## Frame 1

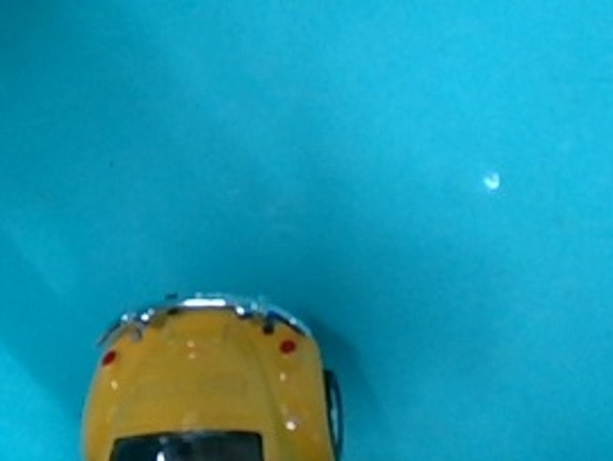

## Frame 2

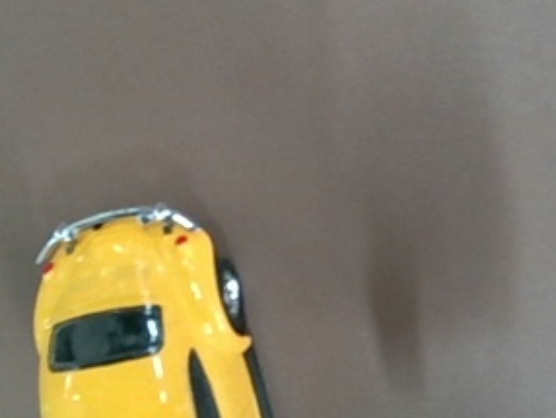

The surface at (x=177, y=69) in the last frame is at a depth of 6.8 inches.
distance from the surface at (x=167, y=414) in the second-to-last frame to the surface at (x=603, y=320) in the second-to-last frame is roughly 3.2 inches
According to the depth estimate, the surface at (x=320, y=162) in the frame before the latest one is 6.5 inches from the camera.
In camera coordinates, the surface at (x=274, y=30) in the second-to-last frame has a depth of 6.2 inches.
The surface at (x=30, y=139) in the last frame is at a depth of 7.2 inches.
